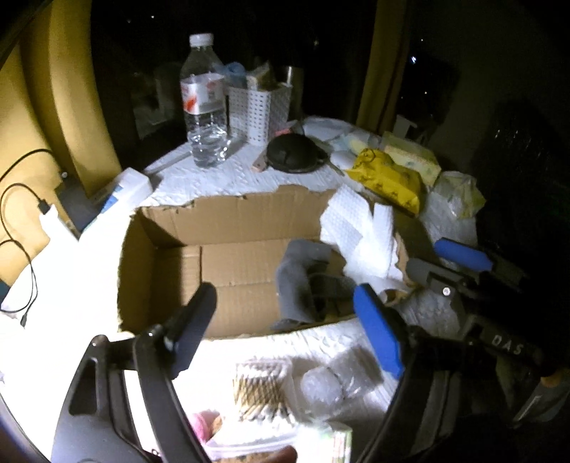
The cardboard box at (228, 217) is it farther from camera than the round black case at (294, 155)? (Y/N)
N
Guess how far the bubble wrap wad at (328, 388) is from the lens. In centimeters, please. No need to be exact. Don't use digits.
fourteen centimetres
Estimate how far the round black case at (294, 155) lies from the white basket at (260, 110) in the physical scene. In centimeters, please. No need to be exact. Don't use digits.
twelve centimetres
